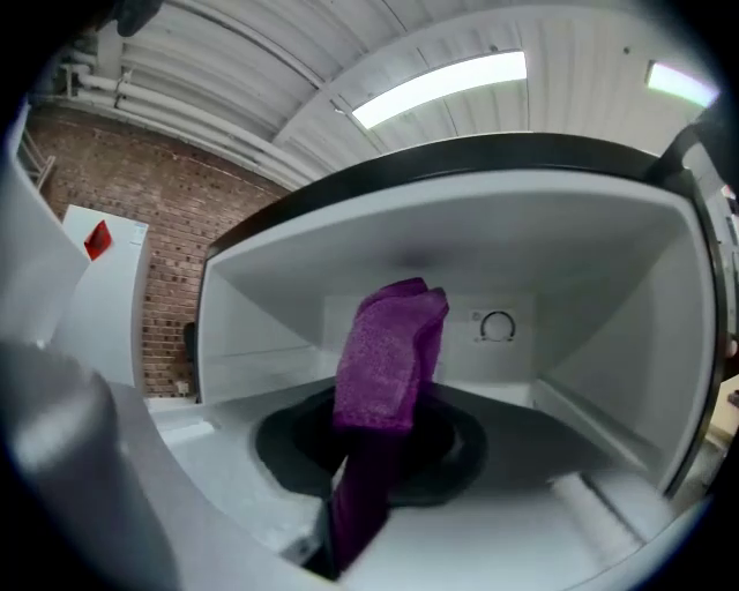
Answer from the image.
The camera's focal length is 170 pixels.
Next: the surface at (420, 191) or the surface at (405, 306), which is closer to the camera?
surface at (420, 191)
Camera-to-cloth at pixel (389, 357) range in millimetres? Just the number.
77
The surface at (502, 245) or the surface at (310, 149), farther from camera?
surface at (310, 149)
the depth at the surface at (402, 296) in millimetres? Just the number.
99
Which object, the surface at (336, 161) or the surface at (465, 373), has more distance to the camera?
surface at (336, 161)
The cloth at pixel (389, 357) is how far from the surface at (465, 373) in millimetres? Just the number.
179
